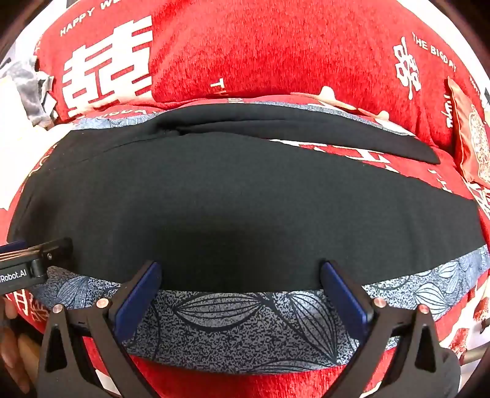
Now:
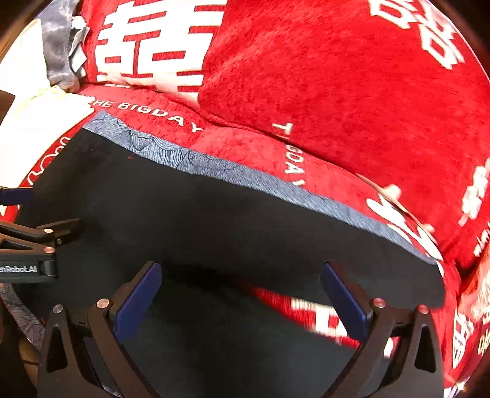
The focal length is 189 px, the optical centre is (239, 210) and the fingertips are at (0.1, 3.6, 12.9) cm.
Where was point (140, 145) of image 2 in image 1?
[118, 122]
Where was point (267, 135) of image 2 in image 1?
[211, 98]
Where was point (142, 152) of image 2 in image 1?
[120, 124]
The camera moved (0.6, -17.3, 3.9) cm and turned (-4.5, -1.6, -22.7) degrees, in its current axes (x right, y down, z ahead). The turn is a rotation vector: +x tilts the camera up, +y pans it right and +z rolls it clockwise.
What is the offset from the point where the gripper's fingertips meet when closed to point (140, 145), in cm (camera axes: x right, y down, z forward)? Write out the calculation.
Same point in image 1: (118, 122)
Lens distortion: too large to triangulate
Depth ≈ 22.9 cm
Right of the camera ≈ -14.1 cm
Down from the camera ≈ -9.2 cm
Offset = (right, down, depth) − fingertips = (-14.1, -9.2, 22.9) − (0.1, 3.6, 12.9) = (-14.2, -12.8, 10.0) cm
Between the fingers? no
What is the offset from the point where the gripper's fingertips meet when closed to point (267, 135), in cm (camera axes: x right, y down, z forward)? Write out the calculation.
Same point in image 1: (211, 98)
Lens distortion: too large to triangulate
Depth ≈ 32.0 cm
Right of the camera ≈ 5.0 cm
Down from the camera ≈ -13.5 cm
Offset = (right, down, depth) − fingertips = (5.0, -13.5, 32.0) − (0.1, 3.6, 12.9) = (4.9, -17.1, 19.1) cm
Between the fingers? no
